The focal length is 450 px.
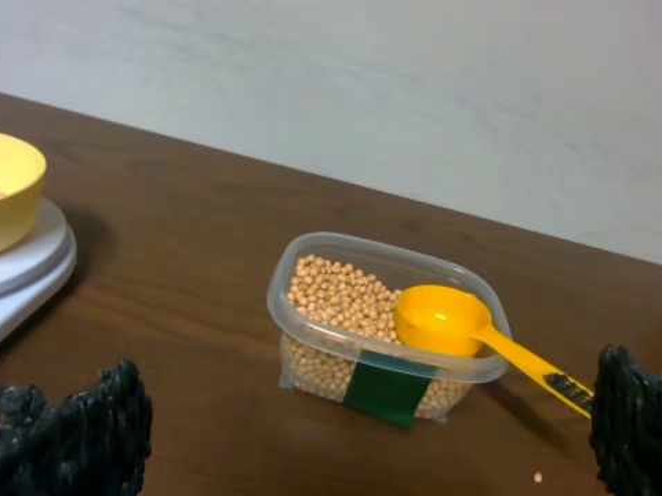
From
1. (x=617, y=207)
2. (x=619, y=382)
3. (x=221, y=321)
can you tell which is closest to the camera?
(x=619, y=382)

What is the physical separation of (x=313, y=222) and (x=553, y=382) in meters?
0.31

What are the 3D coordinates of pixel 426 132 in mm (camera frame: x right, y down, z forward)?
(126, -150, 577)

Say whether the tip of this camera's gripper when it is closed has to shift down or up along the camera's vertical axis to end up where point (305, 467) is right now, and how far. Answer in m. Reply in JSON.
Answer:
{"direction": "down", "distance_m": 0.092}

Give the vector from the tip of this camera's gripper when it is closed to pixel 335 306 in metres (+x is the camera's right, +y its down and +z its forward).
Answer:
(-0.003, 0.004, 0.197)

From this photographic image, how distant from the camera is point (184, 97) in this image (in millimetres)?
581

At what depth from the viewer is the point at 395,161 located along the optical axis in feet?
1.97

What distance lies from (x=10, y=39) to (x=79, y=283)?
0.41 m

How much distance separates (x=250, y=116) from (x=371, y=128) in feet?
0.52

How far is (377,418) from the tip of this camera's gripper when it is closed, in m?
0.21

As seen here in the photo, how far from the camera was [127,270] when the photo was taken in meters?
0.37

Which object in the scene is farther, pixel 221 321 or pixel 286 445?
pixel 221 321

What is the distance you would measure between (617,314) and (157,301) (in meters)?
0.48

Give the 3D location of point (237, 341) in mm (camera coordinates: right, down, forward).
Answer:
(-67, 68, 331)

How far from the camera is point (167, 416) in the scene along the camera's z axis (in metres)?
0.27

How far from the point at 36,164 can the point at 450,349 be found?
0.31m

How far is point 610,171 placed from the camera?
58.1 cm

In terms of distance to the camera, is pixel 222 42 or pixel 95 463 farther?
pixel 222 42

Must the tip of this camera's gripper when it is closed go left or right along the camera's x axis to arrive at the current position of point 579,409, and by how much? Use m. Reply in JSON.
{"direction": "right", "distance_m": 0.132}

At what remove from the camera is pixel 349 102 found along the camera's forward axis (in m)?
0.57

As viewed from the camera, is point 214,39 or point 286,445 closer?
point 286,445

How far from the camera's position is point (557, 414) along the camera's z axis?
32.9 cm

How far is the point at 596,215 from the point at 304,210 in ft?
1.38

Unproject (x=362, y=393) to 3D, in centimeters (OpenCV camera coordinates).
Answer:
(2.0, 9.2, 28.4)

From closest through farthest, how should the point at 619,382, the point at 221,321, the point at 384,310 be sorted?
1. the point at 619,382
2. the point at 384,310
3. the point at 221,321

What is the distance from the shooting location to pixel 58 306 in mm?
326

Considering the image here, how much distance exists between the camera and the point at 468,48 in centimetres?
52.2
